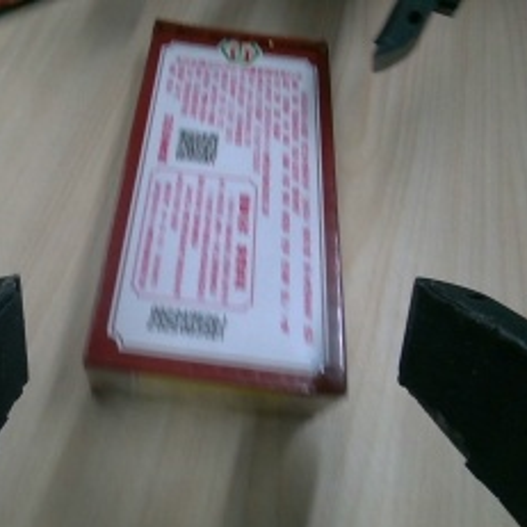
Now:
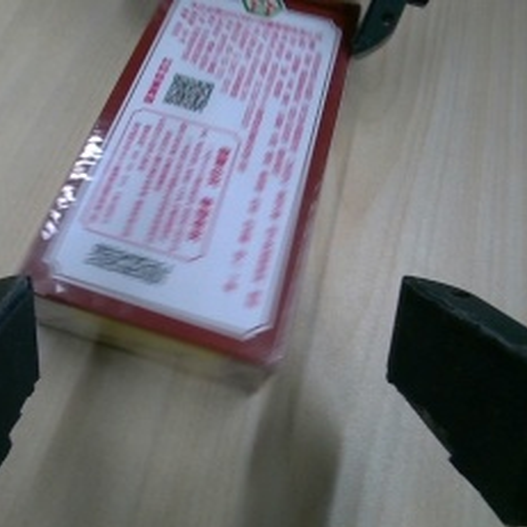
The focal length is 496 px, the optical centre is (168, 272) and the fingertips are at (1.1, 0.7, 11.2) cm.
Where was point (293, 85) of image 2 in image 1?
[288, 125]
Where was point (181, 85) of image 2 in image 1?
[188, 140]
